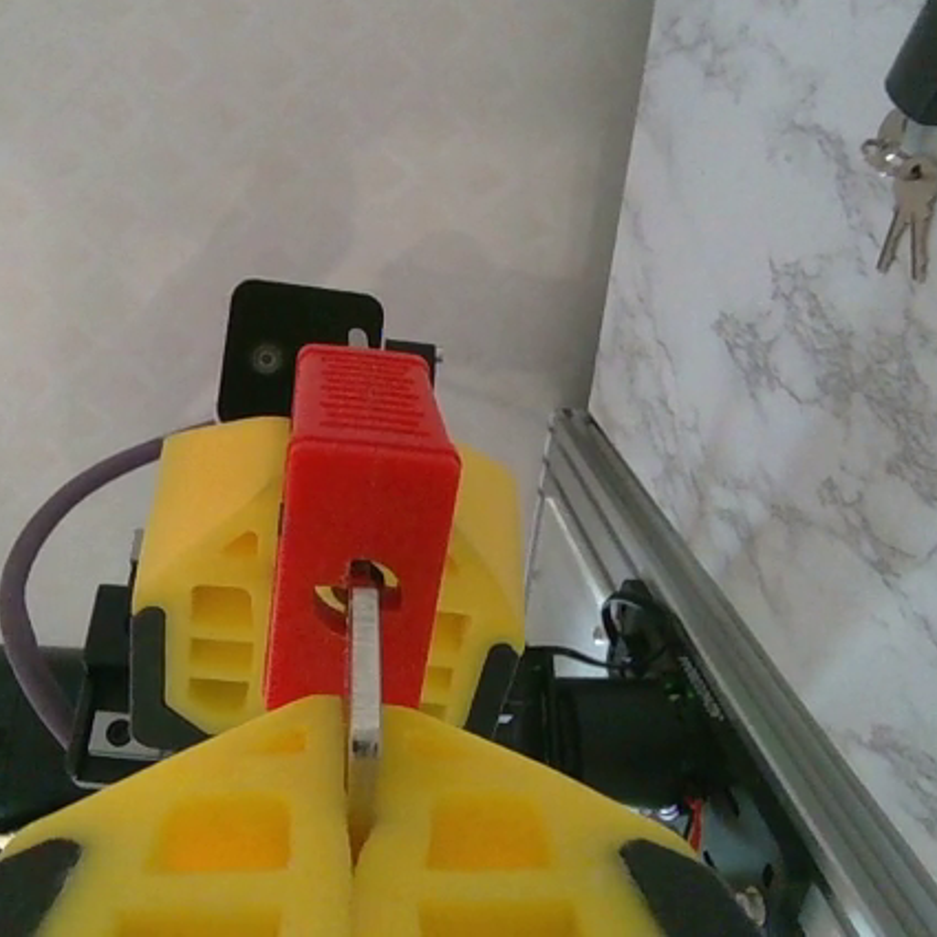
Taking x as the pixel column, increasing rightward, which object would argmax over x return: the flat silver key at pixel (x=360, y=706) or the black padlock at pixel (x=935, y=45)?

the black padlock

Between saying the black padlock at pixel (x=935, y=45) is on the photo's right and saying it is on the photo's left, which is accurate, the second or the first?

the first

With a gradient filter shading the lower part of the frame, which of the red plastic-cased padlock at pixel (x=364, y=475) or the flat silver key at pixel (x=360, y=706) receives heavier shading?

the flat silver key

